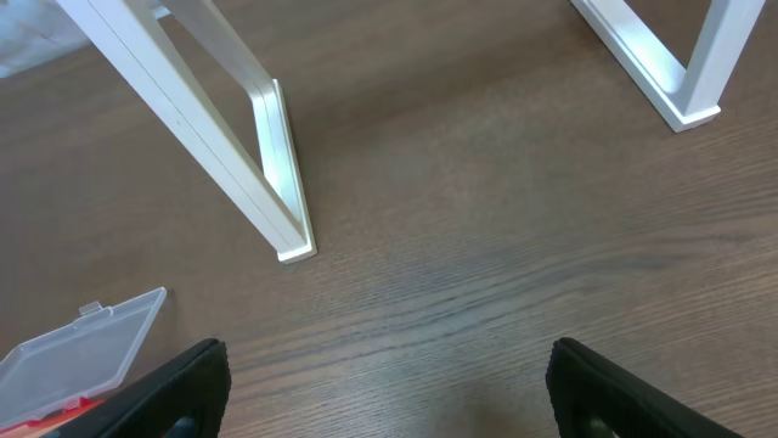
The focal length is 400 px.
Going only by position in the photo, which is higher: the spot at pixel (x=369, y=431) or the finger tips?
the finger tips
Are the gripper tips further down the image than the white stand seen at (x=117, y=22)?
yes
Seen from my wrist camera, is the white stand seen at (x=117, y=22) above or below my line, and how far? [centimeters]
6.9 up
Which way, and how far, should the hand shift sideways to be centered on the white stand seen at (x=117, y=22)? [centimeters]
10.5 to the left
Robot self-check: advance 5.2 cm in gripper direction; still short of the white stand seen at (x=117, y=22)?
yes
